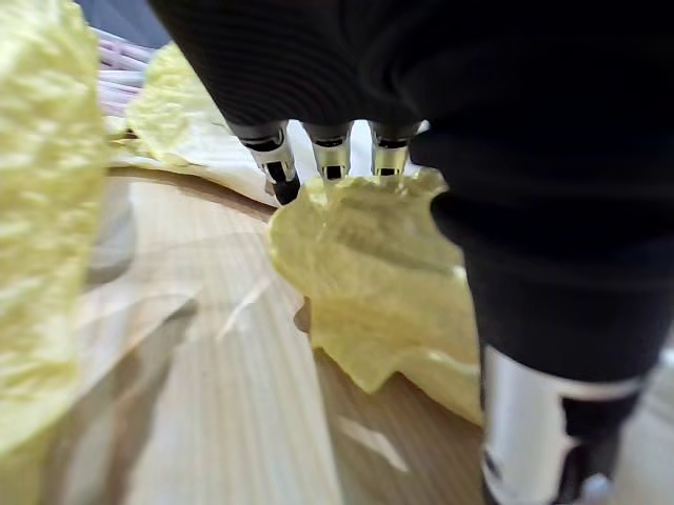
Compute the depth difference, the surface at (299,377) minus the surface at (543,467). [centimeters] 5.6
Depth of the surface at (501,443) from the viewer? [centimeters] 7.3
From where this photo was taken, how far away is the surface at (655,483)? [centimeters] 10.9
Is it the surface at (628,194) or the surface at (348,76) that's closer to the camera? surface at (628,194)
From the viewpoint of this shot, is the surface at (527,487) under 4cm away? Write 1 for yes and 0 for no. 0
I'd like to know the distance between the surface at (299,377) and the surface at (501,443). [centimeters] 7.4
